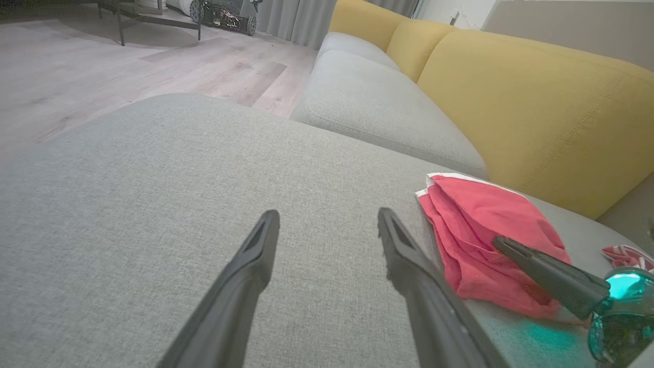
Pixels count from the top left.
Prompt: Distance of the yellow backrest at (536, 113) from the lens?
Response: About 629 millimetres.

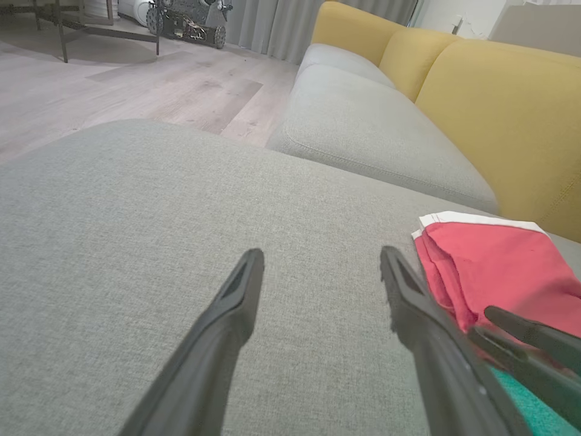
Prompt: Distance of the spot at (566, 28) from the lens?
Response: About 1017 millimetres.

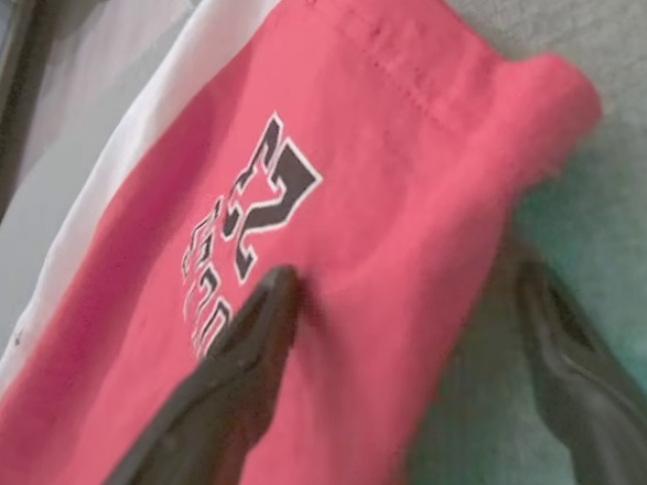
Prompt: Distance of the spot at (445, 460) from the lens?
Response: About 99 millimetres.

